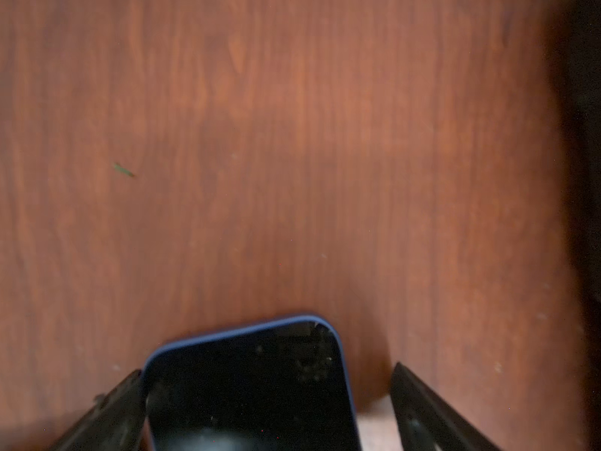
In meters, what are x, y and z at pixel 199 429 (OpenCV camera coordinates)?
(-0.037, 0.070, 0.087)

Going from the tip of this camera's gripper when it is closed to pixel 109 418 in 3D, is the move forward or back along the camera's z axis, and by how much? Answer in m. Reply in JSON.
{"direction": "back", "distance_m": 0.029}

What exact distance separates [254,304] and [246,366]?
0.069ft

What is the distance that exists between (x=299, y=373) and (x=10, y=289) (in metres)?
0.120

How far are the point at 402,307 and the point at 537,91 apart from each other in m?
0.101

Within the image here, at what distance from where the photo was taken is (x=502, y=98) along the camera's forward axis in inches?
4.60

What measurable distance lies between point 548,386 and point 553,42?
131mm

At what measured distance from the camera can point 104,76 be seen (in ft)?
0.325

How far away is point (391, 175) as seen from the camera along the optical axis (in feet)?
0.360

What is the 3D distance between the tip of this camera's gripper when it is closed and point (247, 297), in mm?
28

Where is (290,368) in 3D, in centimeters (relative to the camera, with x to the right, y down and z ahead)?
(-0.4, 5.0, 9.3)

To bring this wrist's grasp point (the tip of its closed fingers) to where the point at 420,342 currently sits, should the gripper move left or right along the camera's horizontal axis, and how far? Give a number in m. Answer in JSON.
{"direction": "right", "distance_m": 0.059}

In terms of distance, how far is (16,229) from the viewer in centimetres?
9.1

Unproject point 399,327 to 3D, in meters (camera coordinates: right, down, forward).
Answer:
(0.039, 0.039, 0.106)

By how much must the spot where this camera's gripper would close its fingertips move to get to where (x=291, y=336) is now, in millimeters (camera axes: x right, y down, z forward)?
(7, -14, 1)

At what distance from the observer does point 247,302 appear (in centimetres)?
10.0

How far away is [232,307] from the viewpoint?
0.099 metres

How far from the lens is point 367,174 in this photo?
109 mm

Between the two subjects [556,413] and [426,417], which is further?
[556,413]

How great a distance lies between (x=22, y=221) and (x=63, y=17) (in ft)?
0.273

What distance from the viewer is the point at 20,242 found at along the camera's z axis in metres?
0.090

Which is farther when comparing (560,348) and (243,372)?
(560,348)

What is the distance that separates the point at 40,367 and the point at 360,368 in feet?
0.421

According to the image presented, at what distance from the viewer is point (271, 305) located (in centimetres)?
10.1

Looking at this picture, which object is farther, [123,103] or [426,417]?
[123,103]
